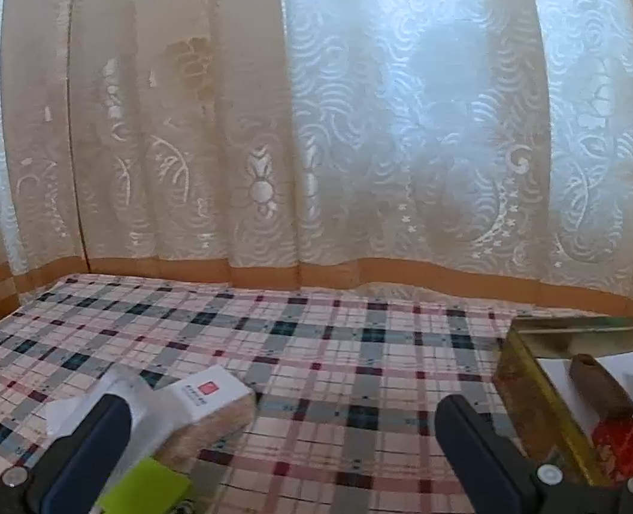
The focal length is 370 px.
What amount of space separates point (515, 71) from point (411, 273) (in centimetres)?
25.3

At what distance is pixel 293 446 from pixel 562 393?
212mm

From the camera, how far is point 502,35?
0.275m

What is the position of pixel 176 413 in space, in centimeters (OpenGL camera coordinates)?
(-8.2, -9.2, -19.2)

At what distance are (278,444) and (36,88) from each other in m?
0.516

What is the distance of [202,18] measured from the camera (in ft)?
1.061

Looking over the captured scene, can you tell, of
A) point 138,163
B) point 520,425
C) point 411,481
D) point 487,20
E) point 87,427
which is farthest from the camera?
point 138,163

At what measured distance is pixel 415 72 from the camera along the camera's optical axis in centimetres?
34.6

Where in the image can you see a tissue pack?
(196, 408)

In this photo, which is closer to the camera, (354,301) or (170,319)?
(170,319)

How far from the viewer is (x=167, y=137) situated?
0.380 m

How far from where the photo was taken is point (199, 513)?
0.150 meters

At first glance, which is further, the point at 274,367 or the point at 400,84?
the point at 400,84

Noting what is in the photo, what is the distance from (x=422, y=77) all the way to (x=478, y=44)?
74 millimetres

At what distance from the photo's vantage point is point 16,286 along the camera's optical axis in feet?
1.458

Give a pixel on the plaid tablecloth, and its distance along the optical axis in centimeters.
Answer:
(323, 422), 22.3 centimeters

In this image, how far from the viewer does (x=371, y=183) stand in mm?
382

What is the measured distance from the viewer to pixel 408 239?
0.403 meters

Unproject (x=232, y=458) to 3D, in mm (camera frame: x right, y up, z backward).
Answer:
(-49, -119, -190)
